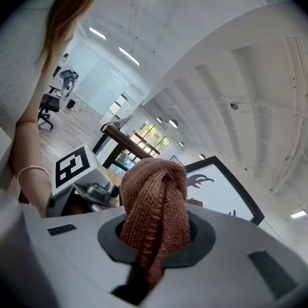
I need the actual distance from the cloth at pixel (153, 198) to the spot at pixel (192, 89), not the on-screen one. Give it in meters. approximately 4.46 m
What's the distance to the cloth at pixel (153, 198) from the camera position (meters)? approximately 0.07 m
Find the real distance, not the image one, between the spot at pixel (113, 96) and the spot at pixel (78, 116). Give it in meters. approximately 2.58 m
